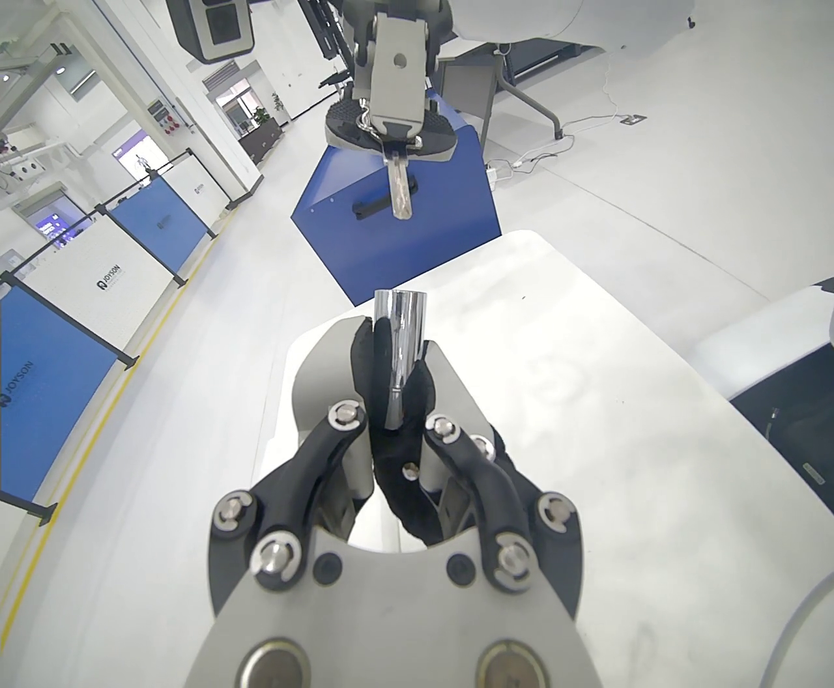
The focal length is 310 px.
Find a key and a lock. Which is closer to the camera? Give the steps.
Key: at (399, 192), depth ≈ 13.8 cm
Lock: at (399, 325), depth ≈ 11.0 cm
Compare the depths: 11.0 < 13.8
Answer: lock
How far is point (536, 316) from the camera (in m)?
0.480
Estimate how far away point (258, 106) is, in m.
5.885
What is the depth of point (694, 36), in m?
2.352
